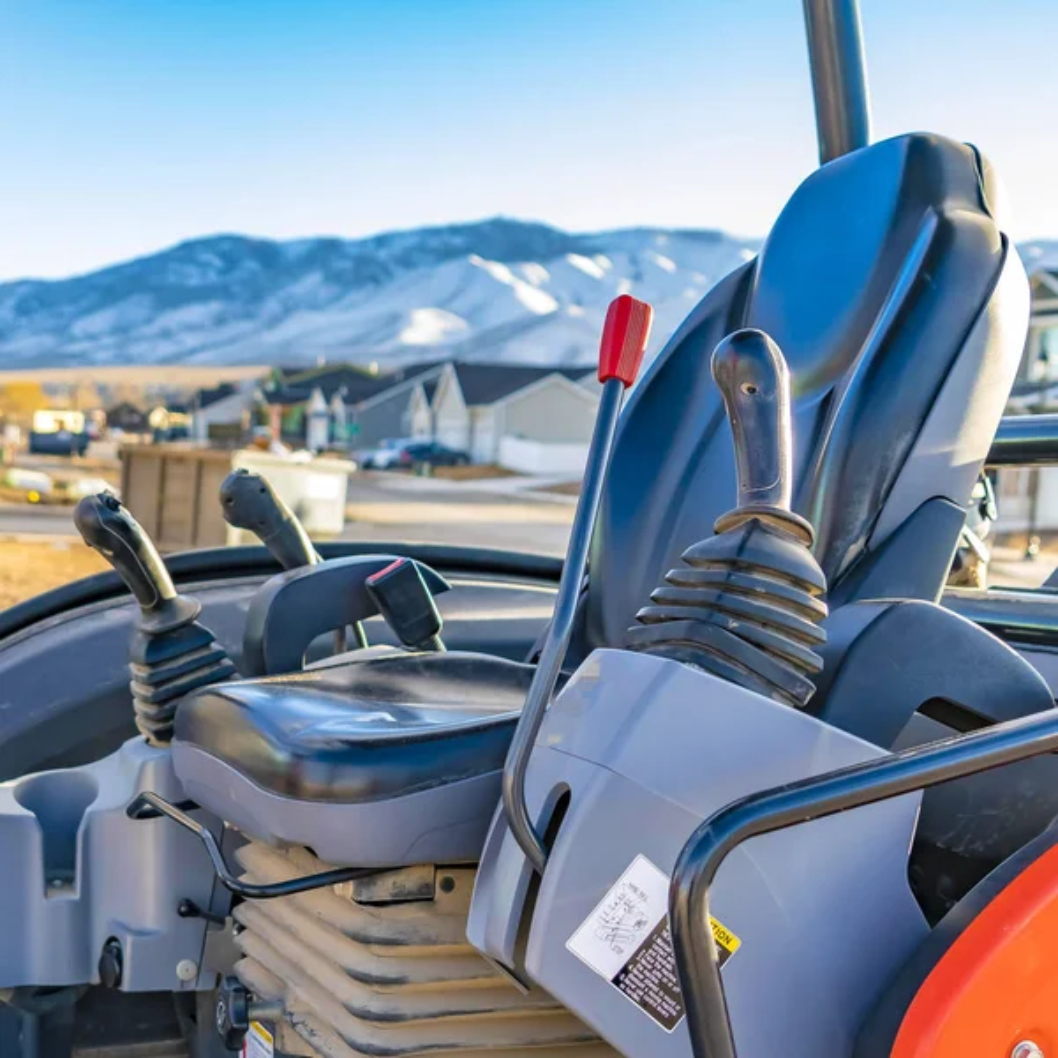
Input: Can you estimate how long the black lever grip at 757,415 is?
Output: Around 0.4 ft.
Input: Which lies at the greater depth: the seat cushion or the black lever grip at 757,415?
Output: The seat cushion.
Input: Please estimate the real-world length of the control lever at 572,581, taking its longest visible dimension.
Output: Around 1.5 ft.
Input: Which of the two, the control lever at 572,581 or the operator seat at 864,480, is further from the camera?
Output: The operator seat.
